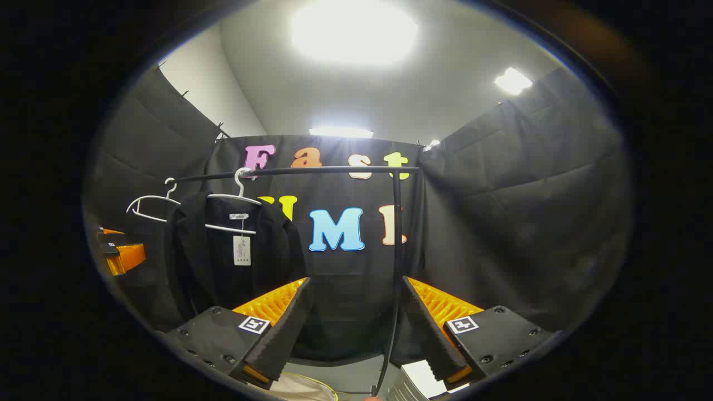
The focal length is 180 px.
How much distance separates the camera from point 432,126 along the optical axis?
2.78 m

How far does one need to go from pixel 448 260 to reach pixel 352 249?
0.56m

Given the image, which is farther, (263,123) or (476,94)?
(263,123)

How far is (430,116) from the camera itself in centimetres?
253.3

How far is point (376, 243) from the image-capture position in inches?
42.32

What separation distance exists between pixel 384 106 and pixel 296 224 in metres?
2.52

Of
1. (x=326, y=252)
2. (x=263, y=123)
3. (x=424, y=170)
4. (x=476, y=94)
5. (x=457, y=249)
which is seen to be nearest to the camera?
(x=457, y=249)

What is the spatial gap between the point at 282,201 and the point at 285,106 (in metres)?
2.33

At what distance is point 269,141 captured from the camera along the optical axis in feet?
4.27

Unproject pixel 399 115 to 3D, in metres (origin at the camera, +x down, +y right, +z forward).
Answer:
(-1.720, 0.698, 2.606)

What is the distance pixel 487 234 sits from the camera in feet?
2.15

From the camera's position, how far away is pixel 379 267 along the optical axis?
102.6 centimetres

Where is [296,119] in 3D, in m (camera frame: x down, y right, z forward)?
(-1.731, -1.103, 2.720)

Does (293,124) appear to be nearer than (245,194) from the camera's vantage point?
No

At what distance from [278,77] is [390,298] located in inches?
123.39

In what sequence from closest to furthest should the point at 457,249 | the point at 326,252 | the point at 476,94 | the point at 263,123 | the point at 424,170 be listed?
the point at 457,249, the point at 326,252, the point at 424,170, the point at 476,94, the point at 263,123

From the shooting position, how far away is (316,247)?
40.62 inches

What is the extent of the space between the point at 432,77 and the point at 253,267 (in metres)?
2.90

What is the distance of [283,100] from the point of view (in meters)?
2.23

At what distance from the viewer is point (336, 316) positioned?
0.88 m

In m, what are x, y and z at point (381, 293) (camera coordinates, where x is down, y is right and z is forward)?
(0.617, 0.145, 0.968)

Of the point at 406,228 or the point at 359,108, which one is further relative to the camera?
the point at 359,108

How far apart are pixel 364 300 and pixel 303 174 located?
1.03 m
